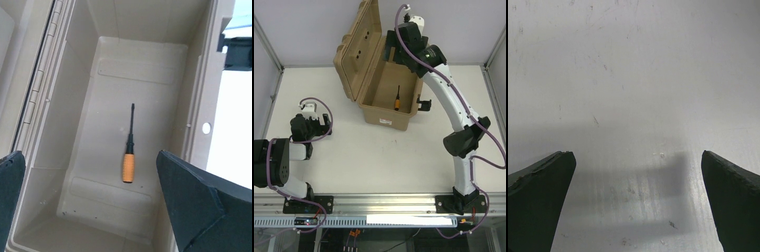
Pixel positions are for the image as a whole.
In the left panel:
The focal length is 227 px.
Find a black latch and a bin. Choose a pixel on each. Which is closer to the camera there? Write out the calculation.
Black latch: pixel (242, 49), depth ≈ 32.1 cm
Bin: pixel (199, 100), depth ≈ 28.9 cm
Comparison: 28.9 < 32.1
Closer to the camera: bin
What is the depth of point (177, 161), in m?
0.12
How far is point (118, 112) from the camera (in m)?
0.47
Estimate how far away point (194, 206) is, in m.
0.09
